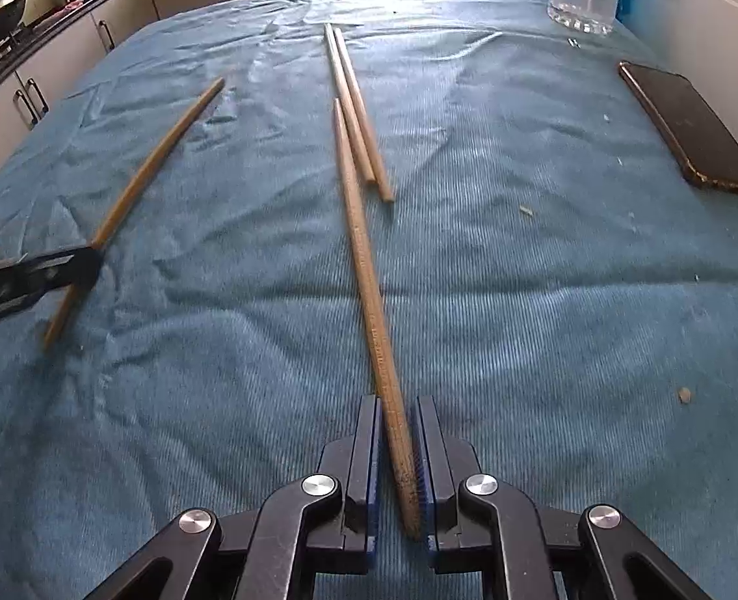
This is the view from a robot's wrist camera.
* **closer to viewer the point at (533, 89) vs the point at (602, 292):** the point at (602, 292)
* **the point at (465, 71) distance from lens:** 0.252 meters
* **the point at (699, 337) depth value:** 0.128 meters
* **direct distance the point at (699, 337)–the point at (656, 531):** 0.085 meters
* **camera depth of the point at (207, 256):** 0.176 meters
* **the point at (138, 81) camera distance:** 0.316 meters
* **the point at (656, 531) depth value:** 0.092 meters
